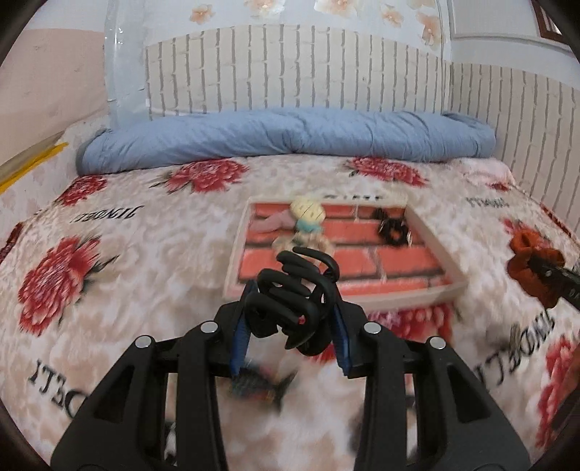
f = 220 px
(1) Give me the depth of the floral bedspread located at (152, 260). [centimetres] Round it. Write numbers in words.
Solution: Thirty-one centimetres
(2) Depth reading at the spot at pixel (431, 233) in centimetres? Round it. Write numbers in words.
Solution: Thirty-four centimetres
(3) Tell me the distance from the viewpoint to the spot at pixel (443, 154). [centimetres] Round it. Write numbers in words.
Solution: Seventy-six centimetres
(4) Work out how far the spot at pixel (290, 115) is from the camera's viewpoint. [centimetres] Round it. Write numbers in words.
Solution: Seventy-eight centimetres
(5) Give the 3D distance separating the spot at pixel (431, 233) and the floral bedspread located at (152, 260). [centimetres] Round it. Write numbers in words.
Solution: Forty-eight centimetres
(6) How far does the spot at pixel (395, 318) lie from the point of view of this shot in centimetres? Round it. Write numbers in words.
Solution: Twenty-four centimetres
